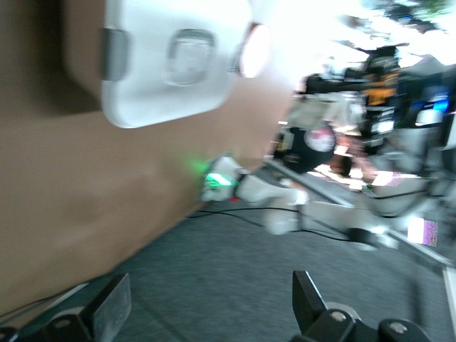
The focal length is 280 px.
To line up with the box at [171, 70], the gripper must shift left.
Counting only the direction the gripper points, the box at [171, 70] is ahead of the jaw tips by 12.5 inches.
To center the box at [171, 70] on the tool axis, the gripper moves 3.5 inches to the left and 8.2 inches up.
